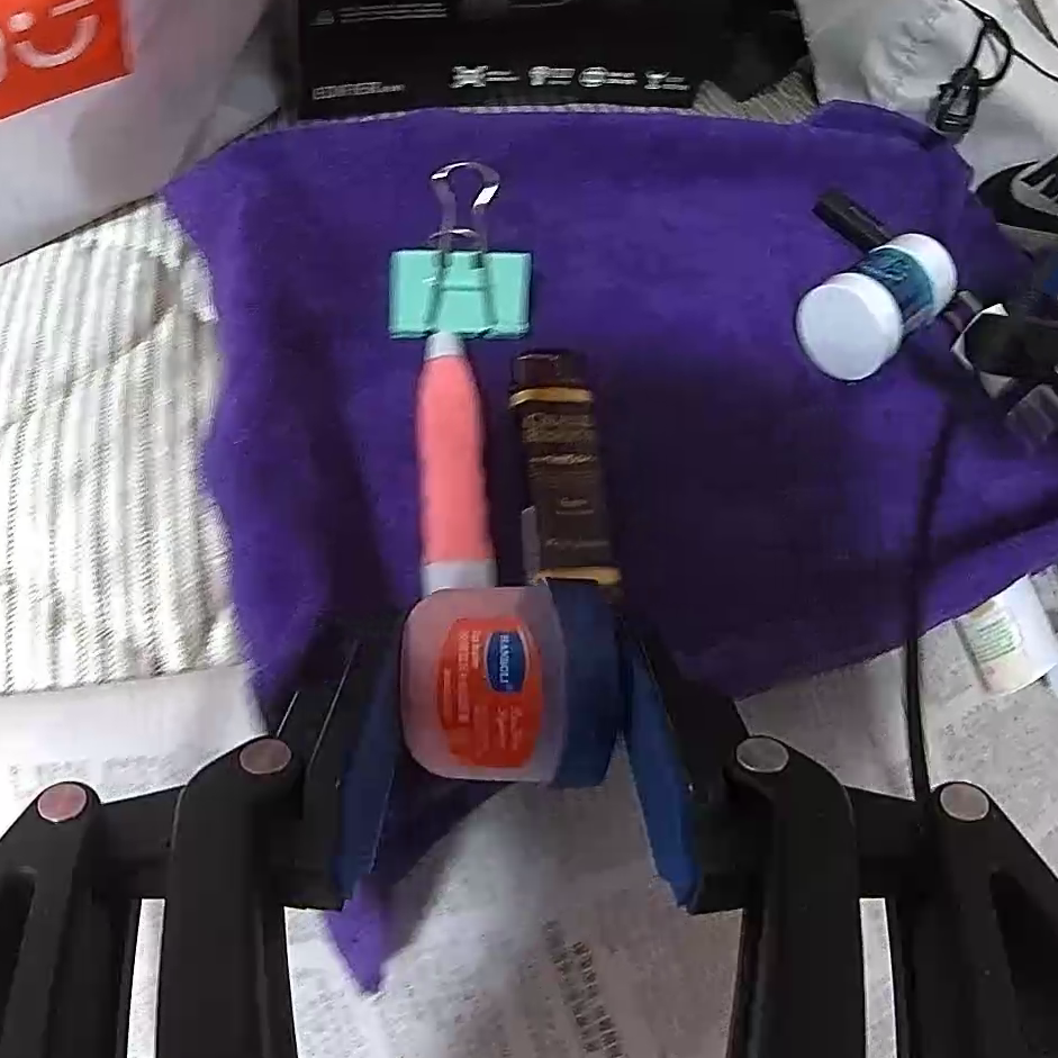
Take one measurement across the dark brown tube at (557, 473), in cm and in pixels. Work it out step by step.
True size ≈ 2.1 cm
Edge pixels: (526, 478), (601, 467)
Size in pixels = sqrt((601 - 526)^2 + (478 - 467)^2) = 76 px
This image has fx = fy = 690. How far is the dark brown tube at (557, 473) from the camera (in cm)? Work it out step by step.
Distance = focal length * true size / size in pixels = 690 * 2.1 / 76 = 19.1 cm
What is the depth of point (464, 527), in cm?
16.9
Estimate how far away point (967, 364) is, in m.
0.24
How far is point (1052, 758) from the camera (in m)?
0.16
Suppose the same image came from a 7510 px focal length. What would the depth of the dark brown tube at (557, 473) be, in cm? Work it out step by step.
Distance = focal length * true size / size in pixels = 7510 * 2.1 / 76 = 207.5 cm
